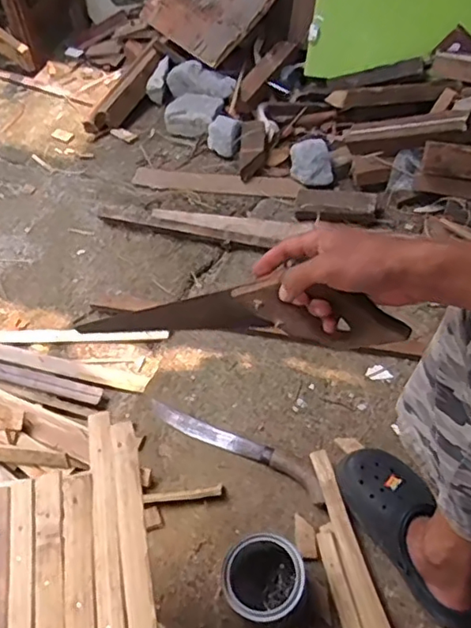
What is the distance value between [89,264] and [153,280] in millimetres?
156

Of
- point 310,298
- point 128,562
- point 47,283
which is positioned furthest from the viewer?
point 47,283

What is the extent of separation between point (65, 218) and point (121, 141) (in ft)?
0.938

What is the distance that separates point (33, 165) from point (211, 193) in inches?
19.40

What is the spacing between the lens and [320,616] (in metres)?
0.819

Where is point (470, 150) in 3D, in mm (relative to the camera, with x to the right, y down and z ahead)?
(482, -335, 1192)

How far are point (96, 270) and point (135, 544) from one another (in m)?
0.778

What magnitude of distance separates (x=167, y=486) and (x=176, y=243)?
56.7cm

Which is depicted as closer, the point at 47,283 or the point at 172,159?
the point at 47,283

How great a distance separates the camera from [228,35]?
57.87 inches

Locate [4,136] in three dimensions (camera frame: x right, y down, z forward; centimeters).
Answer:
(-64.0, -49.2, 162.1)

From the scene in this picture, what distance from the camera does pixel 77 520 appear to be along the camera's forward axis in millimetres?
637

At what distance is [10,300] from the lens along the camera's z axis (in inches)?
49.64

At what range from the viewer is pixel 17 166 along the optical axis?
60.07 inches

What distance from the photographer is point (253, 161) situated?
1.377 metres

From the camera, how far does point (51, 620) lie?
0.576 metres

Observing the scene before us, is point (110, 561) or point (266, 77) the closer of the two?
point (110, 561)

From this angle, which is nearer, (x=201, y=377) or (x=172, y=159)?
(x=201, y=377)

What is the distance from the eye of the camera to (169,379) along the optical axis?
1.092m

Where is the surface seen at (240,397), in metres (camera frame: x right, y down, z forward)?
(0.009, 0.152, 1.050)

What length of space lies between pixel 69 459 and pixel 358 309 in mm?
630

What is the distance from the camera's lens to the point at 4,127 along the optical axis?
164.2cm

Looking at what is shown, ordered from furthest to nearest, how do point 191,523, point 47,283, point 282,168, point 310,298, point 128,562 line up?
point 282,168 > point 47,283 > point 191,523 > point 128,562 > point 310,298
